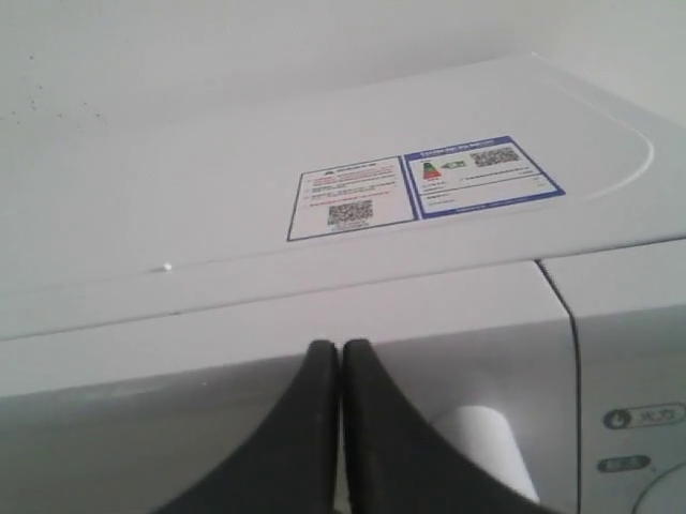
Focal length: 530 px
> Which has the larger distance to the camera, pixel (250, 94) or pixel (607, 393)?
pixel (250, 94)
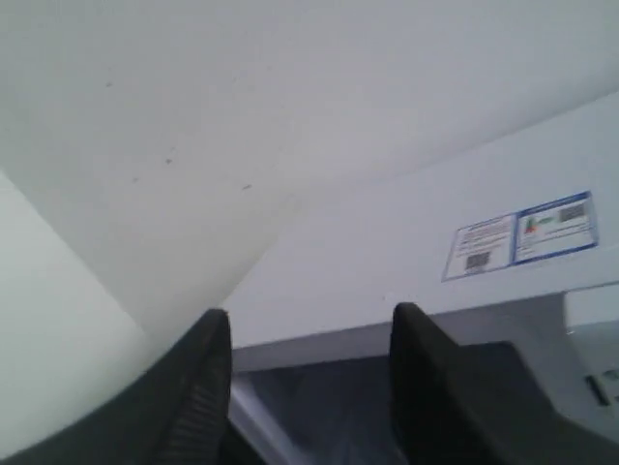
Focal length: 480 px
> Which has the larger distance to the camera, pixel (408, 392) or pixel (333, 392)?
pixel (333, 392)
